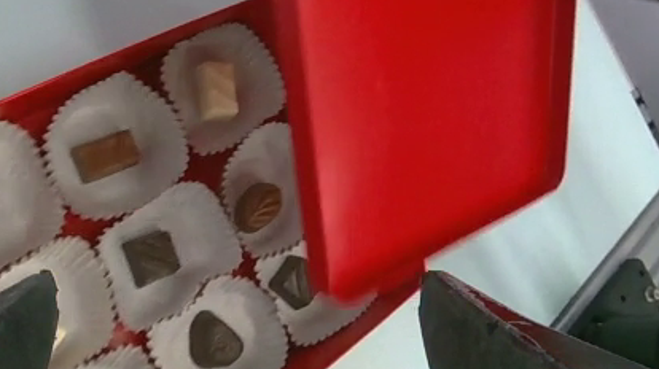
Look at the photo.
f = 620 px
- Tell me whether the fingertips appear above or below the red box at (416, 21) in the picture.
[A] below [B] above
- [A] below
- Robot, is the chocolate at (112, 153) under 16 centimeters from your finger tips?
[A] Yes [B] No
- [B] No
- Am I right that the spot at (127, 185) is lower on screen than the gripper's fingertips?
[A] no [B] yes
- [A] no
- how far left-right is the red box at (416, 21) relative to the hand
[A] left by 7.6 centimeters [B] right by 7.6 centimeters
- [B] right by 7.6 centimeters
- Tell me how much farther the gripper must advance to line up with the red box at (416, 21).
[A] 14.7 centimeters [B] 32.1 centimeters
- [A] 14.7 centimeters
